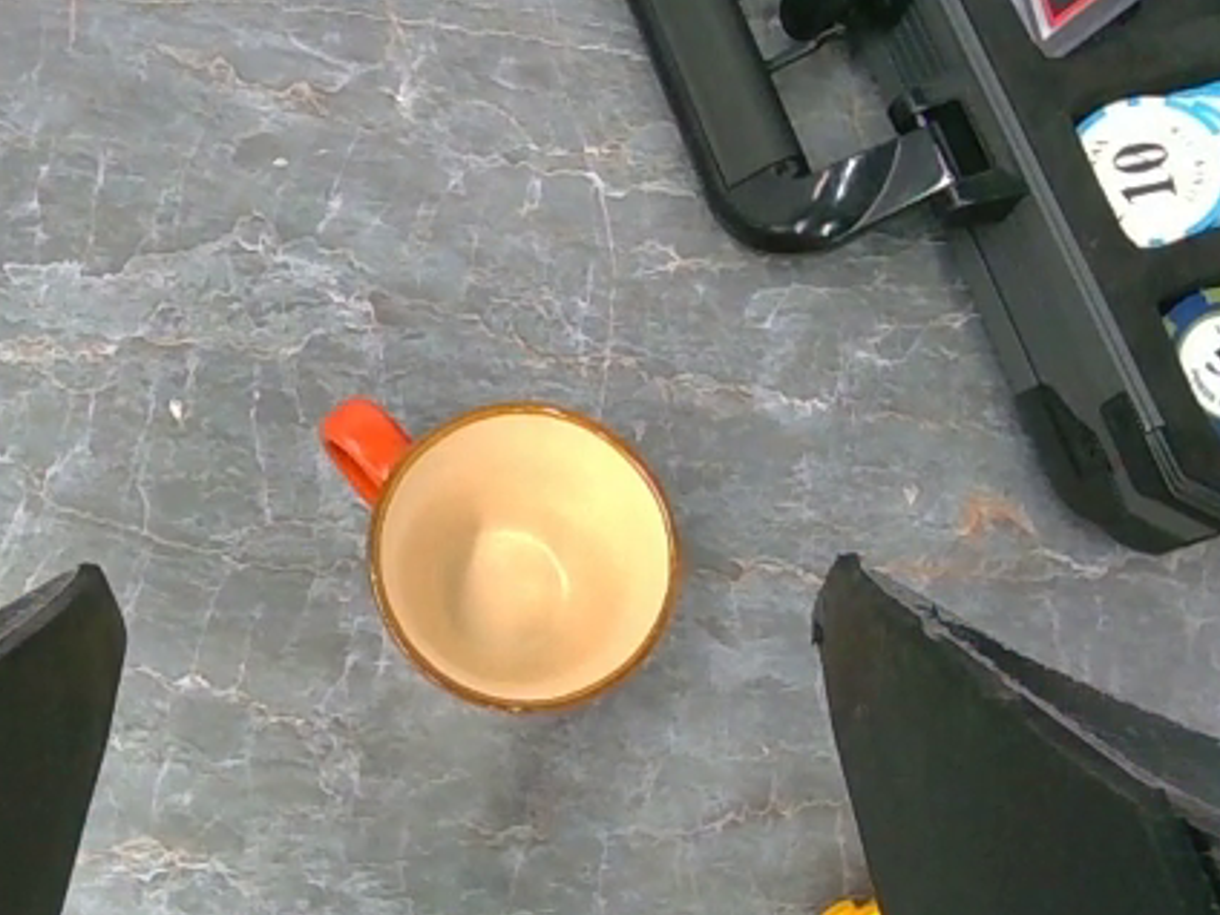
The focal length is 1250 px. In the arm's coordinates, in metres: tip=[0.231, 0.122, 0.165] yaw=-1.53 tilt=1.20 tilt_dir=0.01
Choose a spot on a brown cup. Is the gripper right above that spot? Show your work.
Brown cup: at (525, 551)
Where the gripper would land: (430, 725)
Gap right in the image ≈ 0.018 m
Gap up in the image ≈ 0.030 m
Image right, in the arm's axes = (cos(yaw), sin(yaw)) = (cos(-1.53), sin(-1.53)) = (0.041, -0.999)
Image up, in the arm's axes = (-sin(yaw), cos(yaw)) = (0.999, 0.041)
Move = gap right · image right + gap up · image up = 0.018 · (0.041, -0.999) + 0.030 · (0.999, 0.041) = (0.031, -0.017) m
Goal = tip + move = (0.231, 0.122) + (0.031, -0.017) = (0.262, 0.105) m
Length of the move = √(0.031² + (-0.017)²) = 0.035 m
Lined up (within 0.02 m)? 0.035 ≥ 0.02, so no
